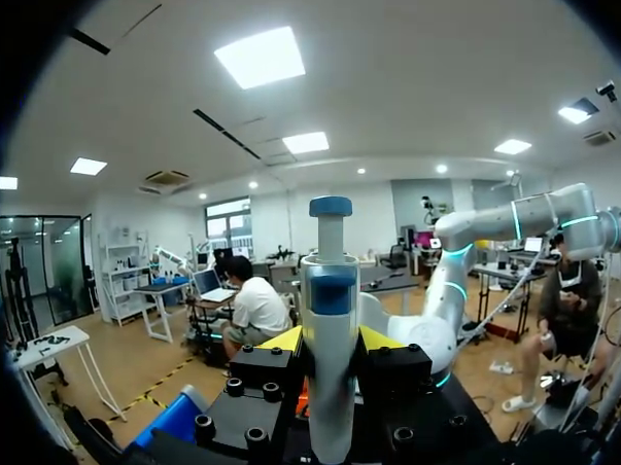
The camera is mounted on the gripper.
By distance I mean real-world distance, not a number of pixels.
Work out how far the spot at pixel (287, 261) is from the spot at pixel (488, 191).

18.7 ft

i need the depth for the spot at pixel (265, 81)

5.0 ft

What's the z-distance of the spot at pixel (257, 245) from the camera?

18.3 ft

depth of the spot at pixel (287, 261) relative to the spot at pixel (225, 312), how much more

5.3 ft

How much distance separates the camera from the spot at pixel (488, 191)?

15.0 ft

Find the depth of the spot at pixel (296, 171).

13.6 ft

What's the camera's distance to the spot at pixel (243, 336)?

5.3 ft

